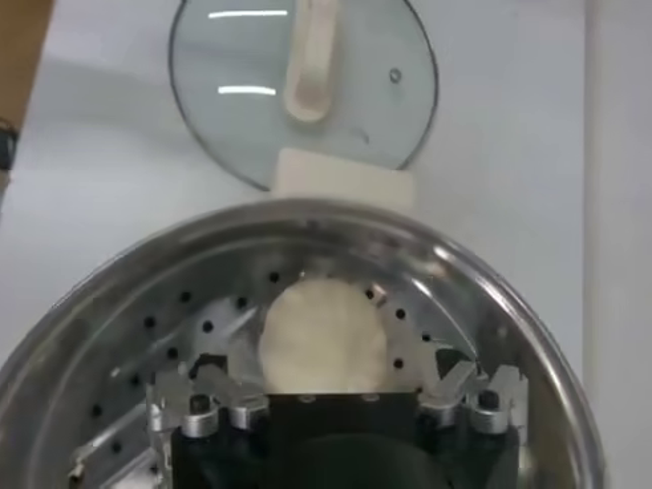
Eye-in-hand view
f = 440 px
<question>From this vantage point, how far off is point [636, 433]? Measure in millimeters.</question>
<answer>427</answer>
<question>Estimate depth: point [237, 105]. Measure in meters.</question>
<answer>0.435</answer>
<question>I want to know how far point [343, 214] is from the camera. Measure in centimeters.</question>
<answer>21.6</answer>
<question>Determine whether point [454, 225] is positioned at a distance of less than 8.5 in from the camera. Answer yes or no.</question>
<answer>no</answer>
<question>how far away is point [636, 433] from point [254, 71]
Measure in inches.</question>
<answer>20.4</answer>
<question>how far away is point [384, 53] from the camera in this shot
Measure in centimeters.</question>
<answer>47.8</answer>
